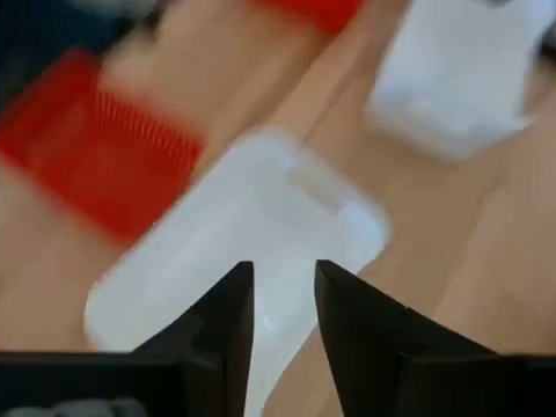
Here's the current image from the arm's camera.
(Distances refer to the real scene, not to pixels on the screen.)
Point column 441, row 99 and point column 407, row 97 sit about 3.1 cm from each other.
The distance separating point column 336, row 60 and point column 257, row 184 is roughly 18.3 cm.
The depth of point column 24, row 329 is 29.2 cm.
